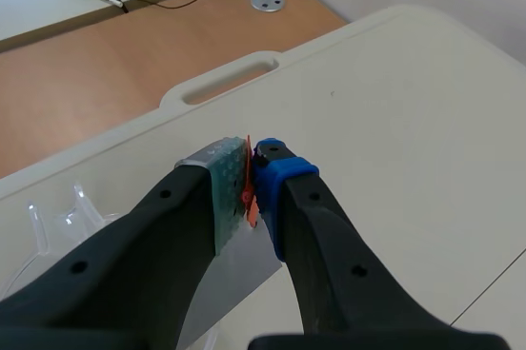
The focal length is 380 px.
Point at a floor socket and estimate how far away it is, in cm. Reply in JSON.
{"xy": [267, 2], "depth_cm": 79.2}
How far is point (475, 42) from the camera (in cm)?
40.7
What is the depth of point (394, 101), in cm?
35.0
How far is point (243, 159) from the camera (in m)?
0.123
